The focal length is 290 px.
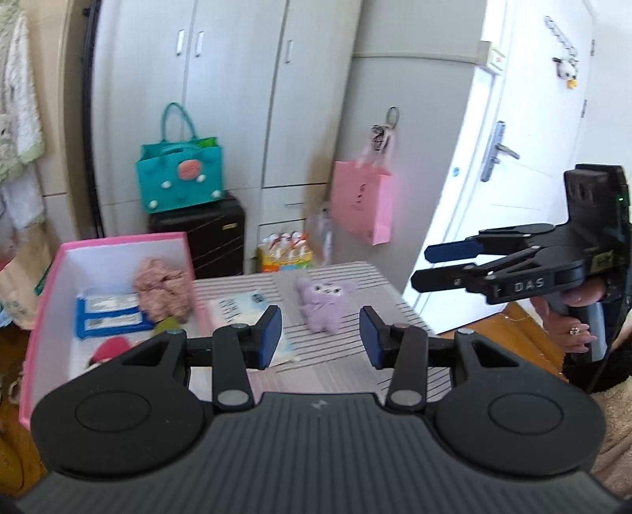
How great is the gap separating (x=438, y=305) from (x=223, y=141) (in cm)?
111.6

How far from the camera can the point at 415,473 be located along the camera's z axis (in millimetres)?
37

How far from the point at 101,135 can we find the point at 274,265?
3.102 feet

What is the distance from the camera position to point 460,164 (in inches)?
32.14

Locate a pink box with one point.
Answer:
(51, 277)

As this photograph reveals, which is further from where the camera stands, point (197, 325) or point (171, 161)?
point (171, 161)

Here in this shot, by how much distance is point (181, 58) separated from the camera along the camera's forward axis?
80.2 centimetres

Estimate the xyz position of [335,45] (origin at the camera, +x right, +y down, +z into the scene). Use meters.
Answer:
(0.073, -0.848, 1.056)

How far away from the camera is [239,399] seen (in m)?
0.06

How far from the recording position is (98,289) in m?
0.37

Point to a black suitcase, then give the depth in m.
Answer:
[205,233], 0.980 m

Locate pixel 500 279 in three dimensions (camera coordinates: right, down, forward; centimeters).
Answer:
(11.2, 2.2, 15.6)

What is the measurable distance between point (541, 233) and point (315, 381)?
319 mm

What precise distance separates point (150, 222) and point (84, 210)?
52.2 centimetres

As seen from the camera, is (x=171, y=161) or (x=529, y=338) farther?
(x=529, y=338)

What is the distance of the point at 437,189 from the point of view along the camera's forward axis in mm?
865

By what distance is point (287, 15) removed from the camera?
0.89 meters

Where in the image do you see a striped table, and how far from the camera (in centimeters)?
(356, 368), 39.2 centimeters

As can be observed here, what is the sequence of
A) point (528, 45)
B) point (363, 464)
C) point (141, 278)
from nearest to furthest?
1. point (363, 464)
2. point (141, 278)
3. point (528, 45)

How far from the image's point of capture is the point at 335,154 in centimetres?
137.1
